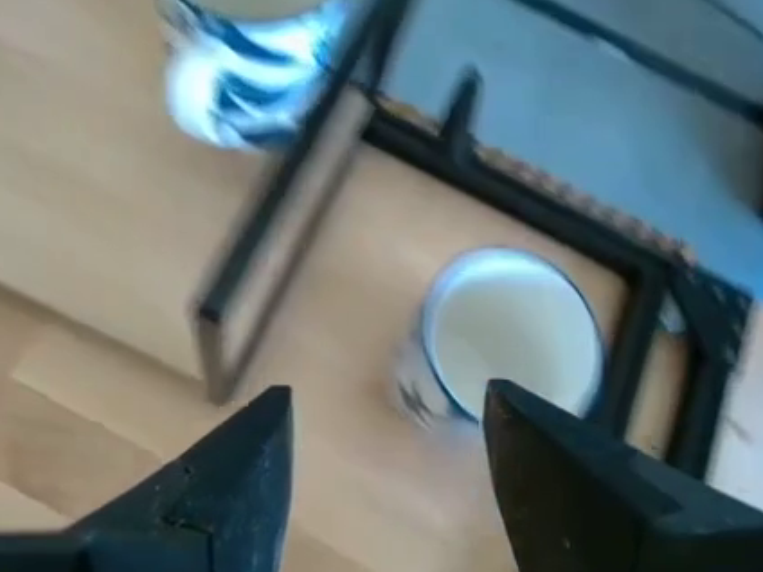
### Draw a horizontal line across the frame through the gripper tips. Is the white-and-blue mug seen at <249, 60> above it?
yes

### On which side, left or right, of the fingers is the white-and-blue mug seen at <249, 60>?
left

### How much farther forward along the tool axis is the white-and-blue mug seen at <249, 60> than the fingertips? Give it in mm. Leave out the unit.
205

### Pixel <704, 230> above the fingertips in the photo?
yes

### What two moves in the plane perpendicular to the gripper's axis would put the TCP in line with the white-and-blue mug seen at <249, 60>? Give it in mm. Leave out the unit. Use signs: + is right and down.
-51, -71

